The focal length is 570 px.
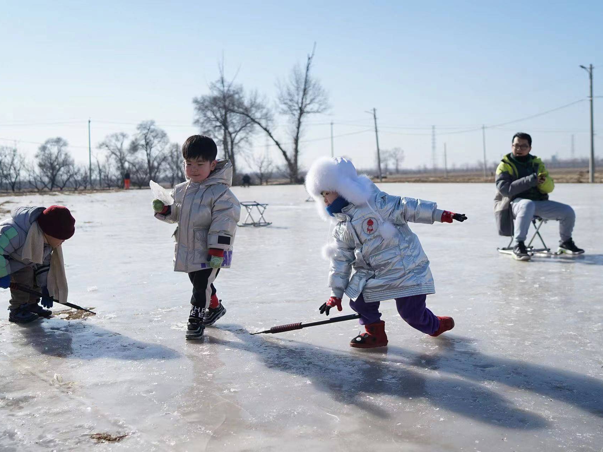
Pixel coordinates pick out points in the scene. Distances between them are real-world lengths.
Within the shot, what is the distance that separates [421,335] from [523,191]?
384cm

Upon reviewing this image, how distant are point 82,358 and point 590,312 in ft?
11.4

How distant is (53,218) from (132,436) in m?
2.21

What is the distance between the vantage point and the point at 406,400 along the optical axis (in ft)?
8.55

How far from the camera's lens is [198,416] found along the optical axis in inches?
96.1

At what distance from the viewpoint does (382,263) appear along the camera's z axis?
329 centimetres

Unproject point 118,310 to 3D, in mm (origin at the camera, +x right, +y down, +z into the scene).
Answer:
(-1413, 652, 4403)

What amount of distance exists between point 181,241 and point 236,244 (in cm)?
489

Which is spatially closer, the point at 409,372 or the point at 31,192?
the point at 409,372

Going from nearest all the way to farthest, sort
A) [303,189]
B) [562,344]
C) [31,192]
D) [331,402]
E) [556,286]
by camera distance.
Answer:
[331,402] → [562,344] → [556,286] → [303,189] → [31,192]

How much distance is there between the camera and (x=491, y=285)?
5.18 metres

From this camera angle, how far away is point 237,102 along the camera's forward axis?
144 feet

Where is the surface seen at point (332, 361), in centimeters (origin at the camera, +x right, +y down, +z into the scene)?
(17, 76, 321)

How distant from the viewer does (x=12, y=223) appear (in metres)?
3.93

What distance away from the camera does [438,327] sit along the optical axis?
3.51 metres

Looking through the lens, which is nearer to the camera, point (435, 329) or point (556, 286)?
point (435, 329)

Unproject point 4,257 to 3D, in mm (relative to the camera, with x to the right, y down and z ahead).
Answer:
(-2020, 217, 3857)

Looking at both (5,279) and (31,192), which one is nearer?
(5,279)

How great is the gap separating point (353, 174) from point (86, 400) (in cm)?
187

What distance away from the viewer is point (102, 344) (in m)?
3.54

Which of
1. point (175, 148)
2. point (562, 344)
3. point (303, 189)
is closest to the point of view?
point (562, 344)

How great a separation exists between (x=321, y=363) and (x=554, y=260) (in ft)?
14.3

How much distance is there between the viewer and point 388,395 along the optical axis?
2.68 metres
